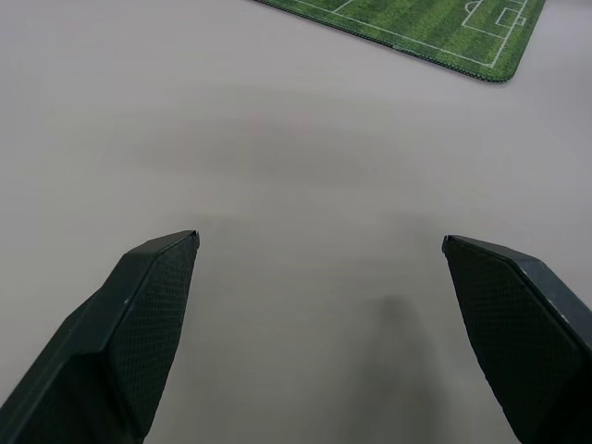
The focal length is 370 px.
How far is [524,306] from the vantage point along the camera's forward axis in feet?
0.216

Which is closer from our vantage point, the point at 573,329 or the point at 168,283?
the point at 573,329

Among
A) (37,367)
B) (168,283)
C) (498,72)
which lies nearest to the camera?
(37,367)

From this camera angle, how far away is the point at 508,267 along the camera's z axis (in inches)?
2.80

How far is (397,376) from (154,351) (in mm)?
65

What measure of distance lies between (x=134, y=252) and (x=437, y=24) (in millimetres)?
251

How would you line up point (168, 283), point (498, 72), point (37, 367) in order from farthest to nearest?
1. point (498, 72)
2. point (168, 283)
3. point (37, 367)

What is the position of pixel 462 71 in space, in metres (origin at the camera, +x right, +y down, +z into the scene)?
(0.095, -0.087, 0.206)

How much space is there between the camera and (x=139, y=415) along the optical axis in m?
0.064

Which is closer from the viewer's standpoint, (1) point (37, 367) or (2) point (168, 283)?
(1) point (37, 367)

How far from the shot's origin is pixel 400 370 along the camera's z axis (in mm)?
100

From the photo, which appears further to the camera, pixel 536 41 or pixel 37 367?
pixel 536 41

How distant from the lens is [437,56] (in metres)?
0.212

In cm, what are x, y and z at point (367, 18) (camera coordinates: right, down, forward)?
(4.7, -13.4, 23.5)

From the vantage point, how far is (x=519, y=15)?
10.03 inches

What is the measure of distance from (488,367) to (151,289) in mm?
72

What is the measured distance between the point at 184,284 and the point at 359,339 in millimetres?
52

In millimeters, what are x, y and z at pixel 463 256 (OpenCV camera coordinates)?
(42, 8, 91)

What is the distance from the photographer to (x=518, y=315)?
0.068m

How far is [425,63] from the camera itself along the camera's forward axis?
212 millimetres

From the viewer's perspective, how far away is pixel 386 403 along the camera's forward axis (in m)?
0.096

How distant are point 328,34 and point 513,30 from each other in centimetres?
12.8
